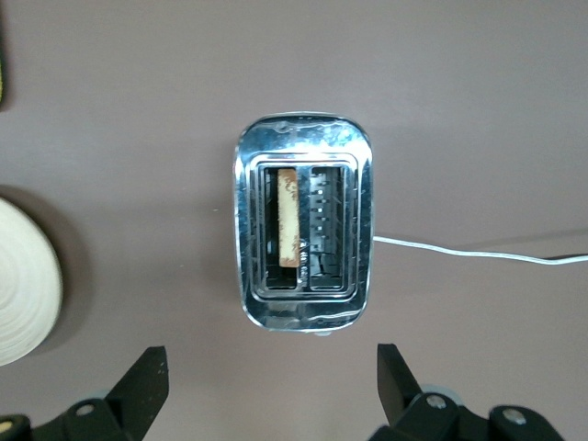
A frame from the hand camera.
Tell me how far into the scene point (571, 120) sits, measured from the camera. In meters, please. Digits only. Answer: 0.546
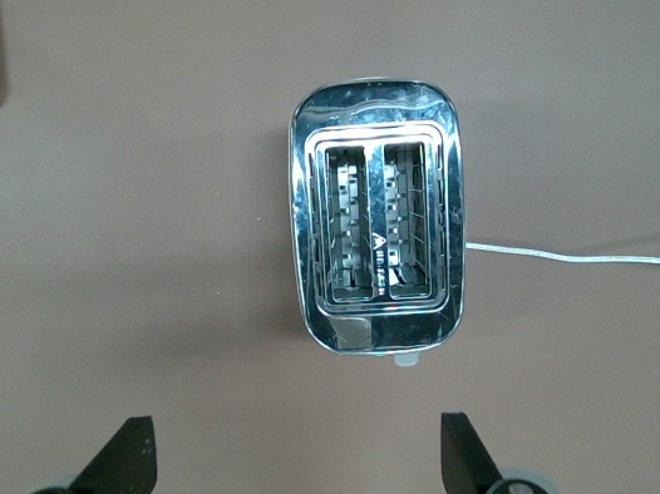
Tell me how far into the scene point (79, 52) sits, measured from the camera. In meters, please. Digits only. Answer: 0.593
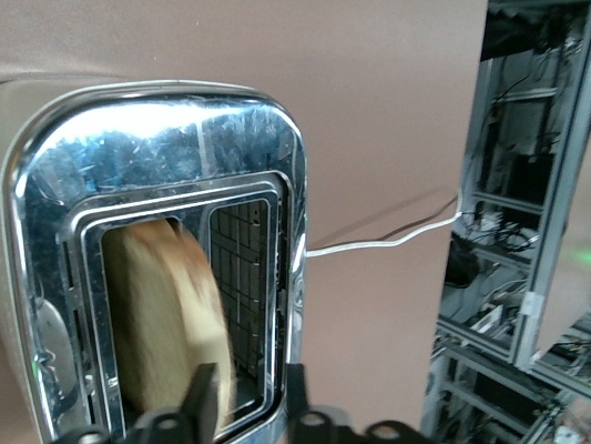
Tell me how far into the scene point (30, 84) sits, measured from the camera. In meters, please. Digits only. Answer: 0.236
